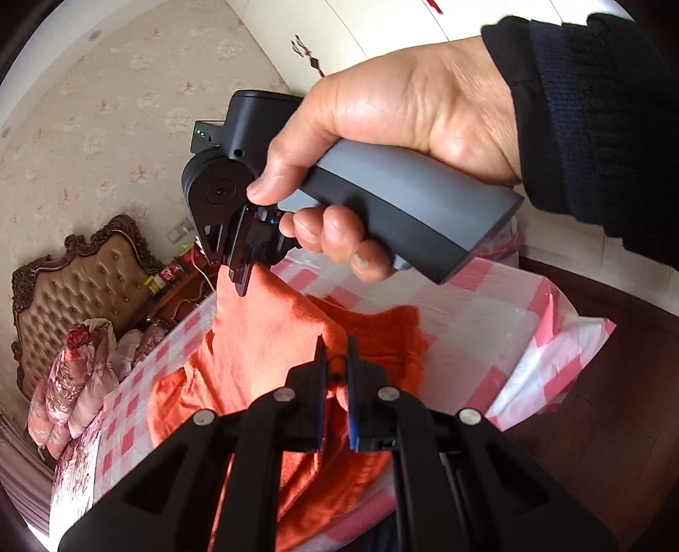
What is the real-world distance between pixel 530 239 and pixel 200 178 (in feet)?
3.668

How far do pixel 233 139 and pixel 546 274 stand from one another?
1.121 m

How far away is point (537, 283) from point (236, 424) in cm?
23.0

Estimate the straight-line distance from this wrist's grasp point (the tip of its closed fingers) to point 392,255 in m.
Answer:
0.060

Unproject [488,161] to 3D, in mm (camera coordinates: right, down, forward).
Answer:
(45, -36, 64)

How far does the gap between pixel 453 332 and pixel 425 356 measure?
3.1 centimetres

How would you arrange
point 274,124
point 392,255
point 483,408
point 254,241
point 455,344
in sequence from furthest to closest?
point 254,241, point 455,344, point 483,408, point 274,124, point 392,255

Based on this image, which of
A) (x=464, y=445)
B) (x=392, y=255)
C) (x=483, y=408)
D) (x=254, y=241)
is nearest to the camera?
(x=464, y=445)

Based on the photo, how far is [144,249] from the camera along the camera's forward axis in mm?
1285

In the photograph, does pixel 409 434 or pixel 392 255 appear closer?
pixel 409 434

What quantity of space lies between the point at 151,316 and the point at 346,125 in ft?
4.413

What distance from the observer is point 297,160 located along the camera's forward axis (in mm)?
98

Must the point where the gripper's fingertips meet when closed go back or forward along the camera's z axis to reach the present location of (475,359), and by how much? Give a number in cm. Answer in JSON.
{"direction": "forward", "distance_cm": 3.2}

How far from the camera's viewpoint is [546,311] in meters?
0.163

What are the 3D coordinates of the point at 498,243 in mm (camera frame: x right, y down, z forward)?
(550, -124, 775)

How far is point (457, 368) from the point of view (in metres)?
0.165

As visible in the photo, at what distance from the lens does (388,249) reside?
0.308 feet

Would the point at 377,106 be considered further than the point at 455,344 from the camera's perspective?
No

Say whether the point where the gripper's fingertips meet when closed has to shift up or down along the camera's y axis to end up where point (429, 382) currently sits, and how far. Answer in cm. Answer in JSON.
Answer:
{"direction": "down", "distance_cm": 3.8}

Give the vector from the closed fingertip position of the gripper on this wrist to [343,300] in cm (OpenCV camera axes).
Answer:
(0.6, -1.0, 16.7)

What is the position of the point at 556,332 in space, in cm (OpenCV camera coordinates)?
(18.6, 4.5, 16.3)

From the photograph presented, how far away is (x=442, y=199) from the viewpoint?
0.073 metres

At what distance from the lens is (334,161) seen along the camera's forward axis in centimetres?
9.6

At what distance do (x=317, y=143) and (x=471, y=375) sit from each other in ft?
0.550

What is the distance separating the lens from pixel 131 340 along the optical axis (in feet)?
3.859

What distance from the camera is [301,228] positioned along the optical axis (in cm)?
11.3

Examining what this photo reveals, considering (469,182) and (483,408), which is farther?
(483,408)
